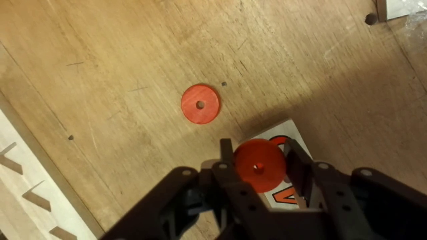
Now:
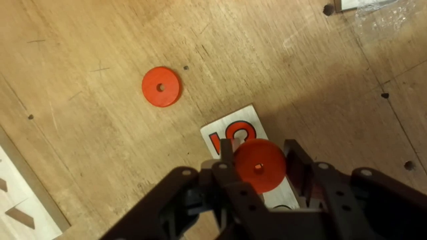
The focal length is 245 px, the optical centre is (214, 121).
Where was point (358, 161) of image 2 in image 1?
[405, 171]
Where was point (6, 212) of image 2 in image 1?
[50, 232]
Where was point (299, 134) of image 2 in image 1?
[342, 146]
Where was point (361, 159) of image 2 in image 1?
[408, 170]
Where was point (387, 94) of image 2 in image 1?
out of view
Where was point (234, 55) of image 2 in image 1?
[273, 69]
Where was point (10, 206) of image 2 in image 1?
[54, 225]
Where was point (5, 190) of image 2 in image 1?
[49, 210]
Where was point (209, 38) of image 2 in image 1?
[247, 54]
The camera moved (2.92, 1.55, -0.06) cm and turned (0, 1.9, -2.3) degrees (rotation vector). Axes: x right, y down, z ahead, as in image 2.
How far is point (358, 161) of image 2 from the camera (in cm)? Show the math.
Same point in image 1: (405, 171)
Lens distortion: small
Without the rotation = (405, 171) rotated by (0, -1.9, 2.3) degrees = (390, 177)
Shift in x = 390 - 358 = 32 px
Pixels from centre = 390 - 214 = 176 px
Depth = (focal length * move right - pixels from centre * move ahead) / shift = (245 * 2.92 - 176 * (-0.06)) / 32 = (715.4 - (-10.56)) / 32 = 725.96 / 32 = 22.7 cm
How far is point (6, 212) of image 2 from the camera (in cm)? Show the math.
Same point in image 1: (50, 232)
Lens distortion: small
Without the rotation = (50, 232) rotated by (0, -1.9, 2.3) degrees = (33, 228)
Shift in x = 33 - 6 = 27 px
Pixels from centre = 33 - 214 = -181 px
Depth = (focal length * move right - pixels from centre * move ahead) / shift = (245 * 2.92 - (-181) * (-0.06)) / 27 = (715.4 - 10.86) / 27 = 704.54 / 27 = 26.1 cm
